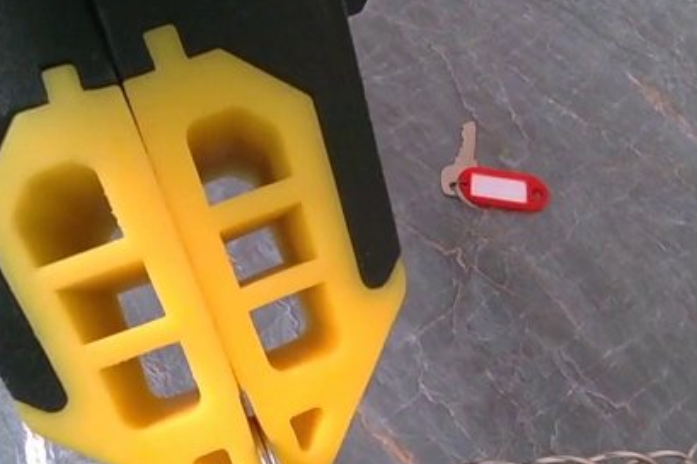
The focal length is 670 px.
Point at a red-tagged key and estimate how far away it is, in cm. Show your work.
Pixel: (484, 186)
Edges: (458, 183), (548, 195)
Apparent size = sqrt((548 - 458)^2 + (195 - 183)^2) = 91 px
True size: about 4.8 cm
Distance from the camera = focal length * true size / apparent size = 670 * 4.8 / 91 = 35.3 cm
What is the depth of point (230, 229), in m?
0.084
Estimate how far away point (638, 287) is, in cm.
32.9
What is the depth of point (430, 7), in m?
0.423
